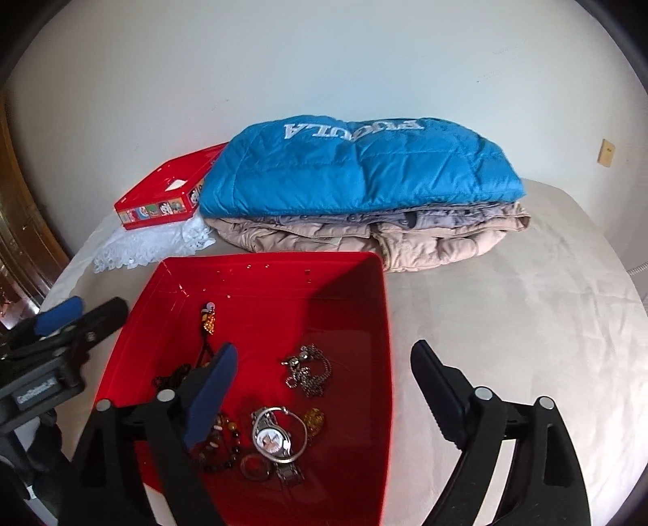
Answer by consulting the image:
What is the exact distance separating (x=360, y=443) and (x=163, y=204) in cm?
47.5

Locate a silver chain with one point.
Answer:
(308, 372)

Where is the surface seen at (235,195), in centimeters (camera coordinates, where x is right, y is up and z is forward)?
(-12.3, 11.1, 31.7)

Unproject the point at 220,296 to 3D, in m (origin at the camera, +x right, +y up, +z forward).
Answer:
(-0.130, -0.026, 0.293)

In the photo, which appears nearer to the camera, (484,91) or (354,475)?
(354,475)

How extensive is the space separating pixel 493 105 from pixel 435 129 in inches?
11.12

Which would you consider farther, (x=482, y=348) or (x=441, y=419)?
(x=482, y=348)

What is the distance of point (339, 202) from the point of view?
29.4 centimetres

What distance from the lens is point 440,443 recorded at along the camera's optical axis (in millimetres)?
156

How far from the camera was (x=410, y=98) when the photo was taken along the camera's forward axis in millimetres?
408

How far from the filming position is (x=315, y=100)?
0.441 m

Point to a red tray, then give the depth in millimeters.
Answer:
[263,267], 252 millimeters

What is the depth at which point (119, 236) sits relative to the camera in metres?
0.410

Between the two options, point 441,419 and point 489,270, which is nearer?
point 441,419

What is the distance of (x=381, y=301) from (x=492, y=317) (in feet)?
0.487

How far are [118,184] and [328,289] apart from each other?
0.877 m

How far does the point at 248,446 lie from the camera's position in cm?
17.2

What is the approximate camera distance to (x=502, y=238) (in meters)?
0.298

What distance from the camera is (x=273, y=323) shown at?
261mm

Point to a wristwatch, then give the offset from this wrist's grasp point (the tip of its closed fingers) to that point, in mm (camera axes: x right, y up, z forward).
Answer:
(271, 434), offset (-43, -91, 37)
